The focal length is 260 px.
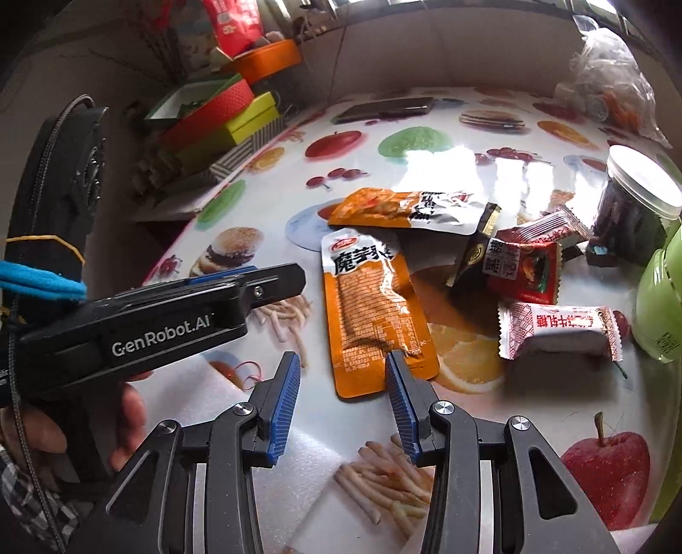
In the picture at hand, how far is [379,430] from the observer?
111mm

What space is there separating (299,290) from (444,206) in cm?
10.4

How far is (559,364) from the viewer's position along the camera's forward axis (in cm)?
9.3

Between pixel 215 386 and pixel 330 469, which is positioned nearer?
pixel 330 469

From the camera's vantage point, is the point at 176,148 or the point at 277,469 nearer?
the point at 277,469

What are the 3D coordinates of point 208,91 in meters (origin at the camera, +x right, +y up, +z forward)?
(-0.287, 0.434, 0.398)

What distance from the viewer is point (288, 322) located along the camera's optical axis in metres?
0.169

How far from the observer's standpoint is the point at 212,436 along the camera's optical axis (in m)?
0.061

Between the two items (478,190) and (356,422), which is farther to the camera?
(478,190)

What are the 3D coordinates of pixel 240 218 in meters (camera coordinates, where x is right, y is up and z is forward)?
(-0.115, 0.083, 0.282)

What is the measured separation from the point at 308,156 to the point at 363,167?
0.110 m

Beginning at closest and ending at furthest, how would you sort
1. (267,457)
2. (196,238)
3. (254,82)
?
(267,457) < (196,238) < (254,82)

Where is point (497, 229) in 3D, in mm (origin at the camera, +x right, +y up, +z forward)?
(107, 41, 152)

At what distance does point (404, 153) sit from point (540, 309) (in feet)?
0.718

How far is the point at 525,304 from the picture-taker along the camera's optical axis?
0.344 feet

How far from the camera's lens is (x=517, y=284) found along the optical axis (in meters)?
0.112

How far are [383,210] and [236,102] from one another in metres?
0.418

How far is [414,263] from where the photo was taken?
160 mm

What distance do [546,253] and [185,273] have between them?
1.061 feet

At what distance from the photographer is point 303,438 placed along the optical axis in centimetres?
11.7

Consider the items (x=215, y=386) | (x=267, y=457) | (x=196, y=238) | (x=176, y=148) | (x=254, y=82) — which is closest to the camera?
(x=267, y=457)

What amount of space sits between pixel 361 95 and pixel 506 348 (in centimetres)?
61.6

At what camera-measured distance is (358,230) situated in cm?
18.8
